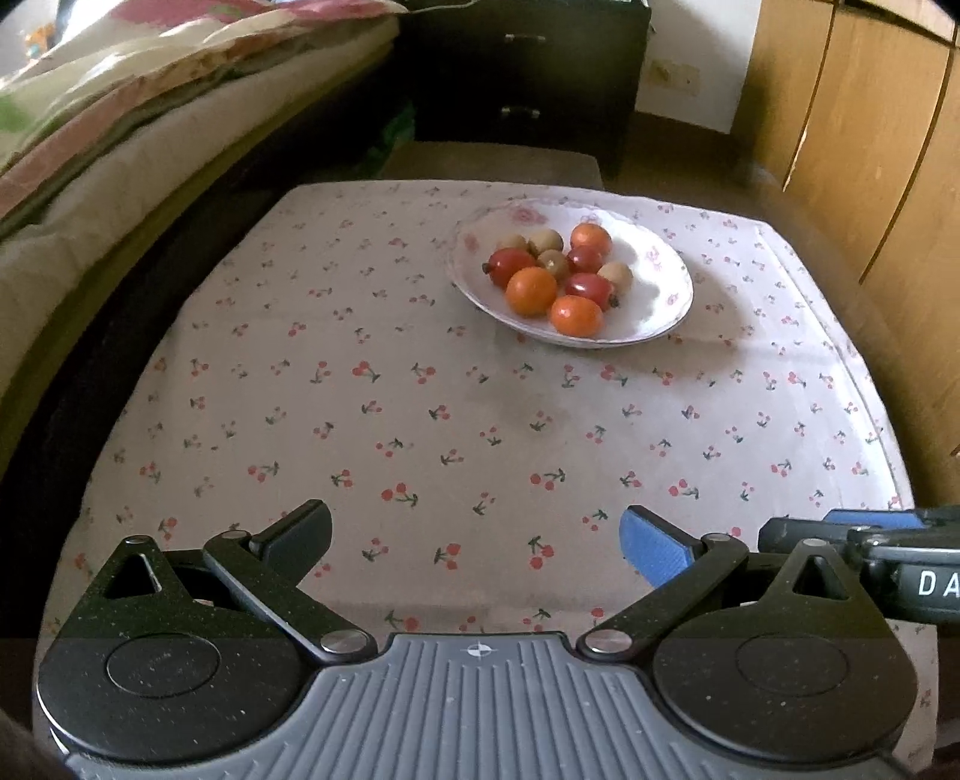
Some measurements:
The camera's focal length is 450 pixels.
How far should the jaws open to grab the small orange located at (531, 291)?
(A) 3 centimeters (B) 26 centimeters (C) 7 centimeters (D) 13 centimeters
(A) 3 centimeters
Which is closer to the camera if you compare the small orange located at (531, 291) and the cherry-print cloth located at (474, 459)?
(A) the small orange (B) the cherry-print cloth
(B) the cherry-print cloth
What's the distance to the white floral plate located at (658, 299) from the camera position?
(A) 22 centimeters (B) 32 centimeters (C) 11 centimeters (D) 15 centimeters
(B) 32 centimeters
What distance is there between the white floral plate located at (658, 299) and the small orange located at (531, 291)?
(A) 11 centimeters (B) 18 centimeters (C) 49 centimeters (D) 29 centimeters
(A) 11 centimeters
